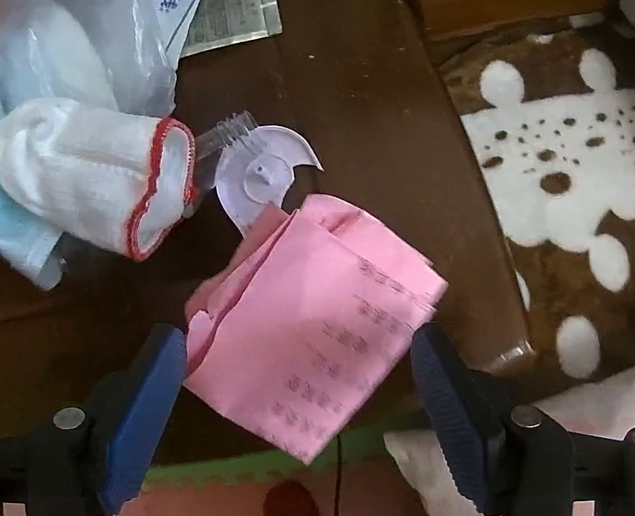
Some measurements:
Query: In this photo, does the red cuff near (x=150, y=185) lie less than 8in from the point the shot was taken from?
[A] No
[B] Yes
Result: [B]
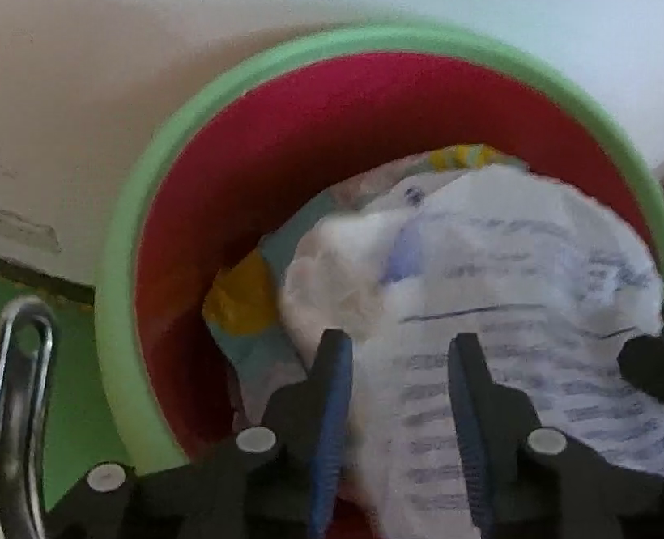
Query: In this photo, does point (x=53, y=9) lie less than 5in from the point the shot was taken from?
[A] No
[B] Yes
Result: [A]
